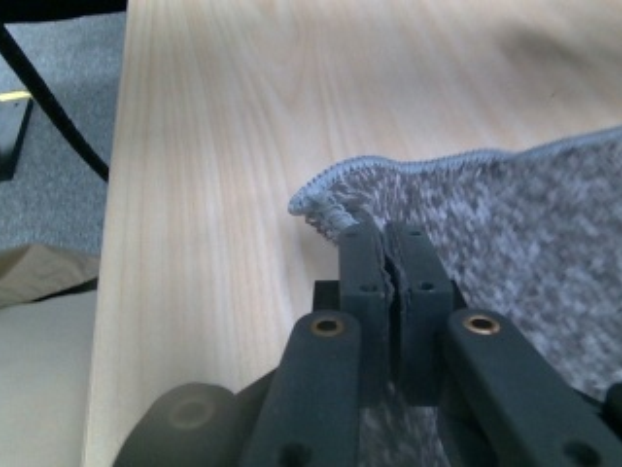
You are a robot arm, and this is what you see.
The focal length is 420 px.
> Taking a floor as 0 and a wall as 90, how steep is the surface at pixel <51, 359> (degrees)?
Around 22°.
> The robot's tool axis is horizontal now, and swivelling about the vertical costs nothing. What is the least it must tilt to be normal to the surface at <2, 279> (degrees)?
Around 64°.
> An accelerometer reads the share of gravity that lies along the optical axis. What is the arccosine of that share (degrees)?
Around 34°.
